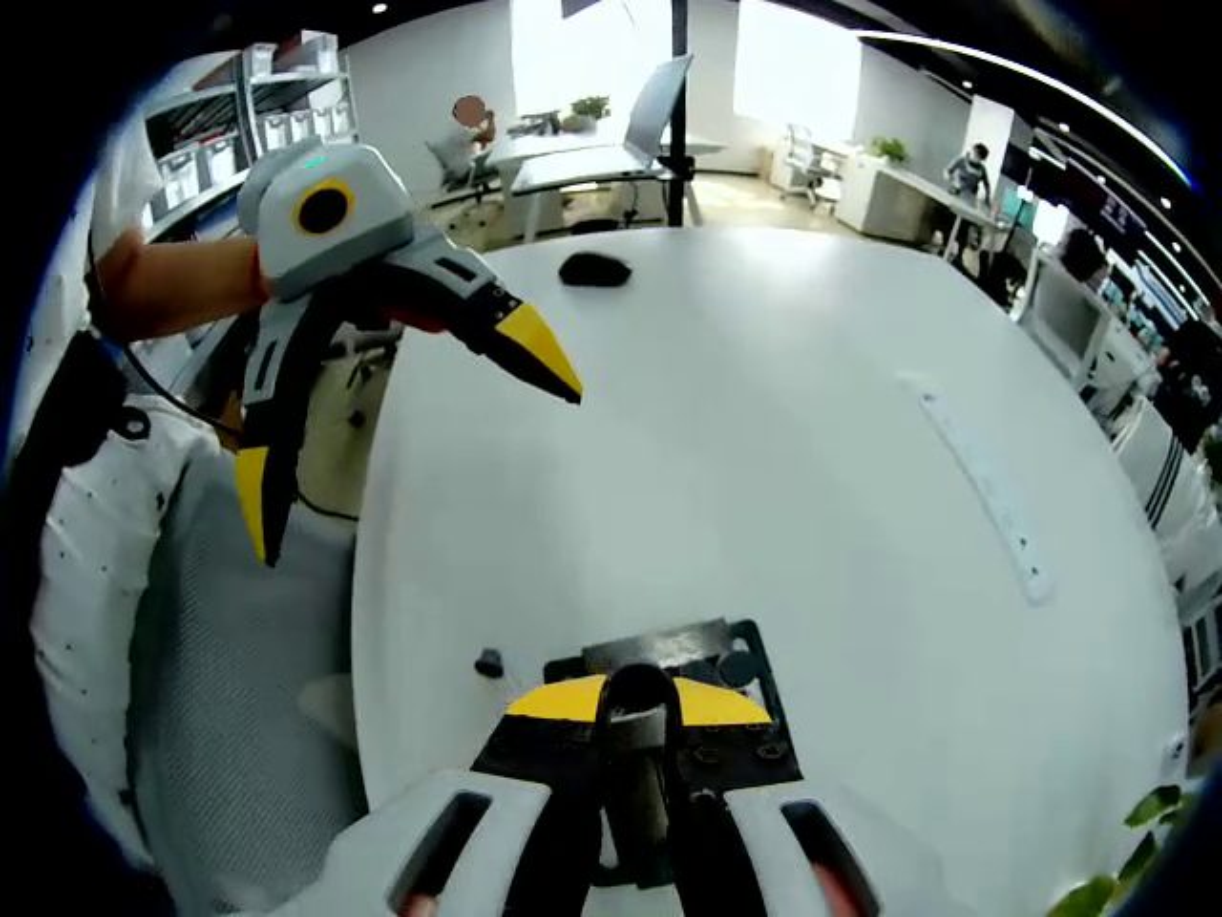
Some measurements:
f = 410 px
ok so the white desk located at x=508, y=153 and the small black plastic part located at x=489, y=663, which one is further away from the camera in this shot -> The white desk.
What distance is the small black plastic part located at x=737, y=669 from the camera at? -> 174 mm.
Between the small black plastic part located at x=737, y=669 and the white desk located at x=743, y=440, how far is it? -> 210 mm.
